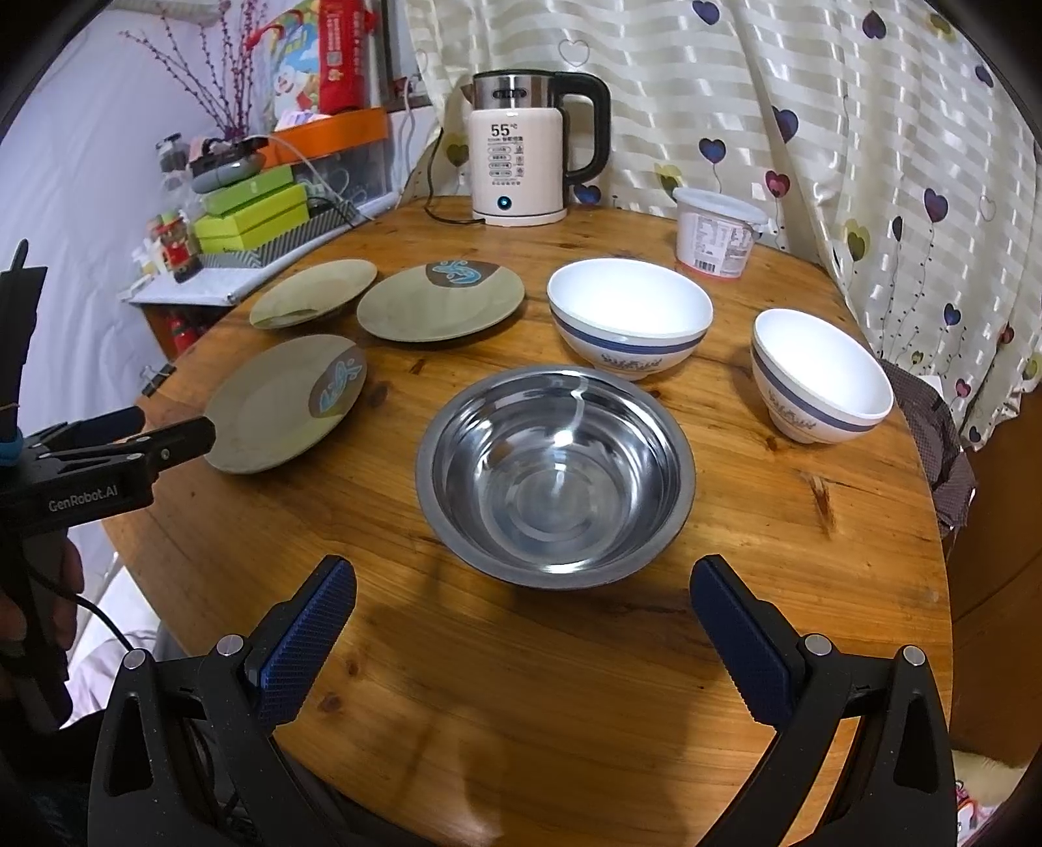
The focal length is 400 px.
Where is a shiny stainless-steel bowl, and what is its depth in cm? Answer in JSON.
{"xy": [555, 474], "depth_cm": 21.8}
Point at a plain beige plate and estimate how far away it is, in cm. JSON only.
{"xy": [439, 301], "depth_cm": 34.8}
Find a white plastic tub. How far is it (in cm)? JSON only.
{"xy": [718, 227], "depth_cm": 35.1}
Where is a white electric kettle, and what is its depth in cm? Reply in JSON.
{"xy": [519, 122], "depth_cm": 39.7}
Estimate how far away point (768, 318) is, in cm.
22.9
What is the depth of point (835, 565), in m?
0.170
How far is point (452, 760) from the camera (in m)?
0.125
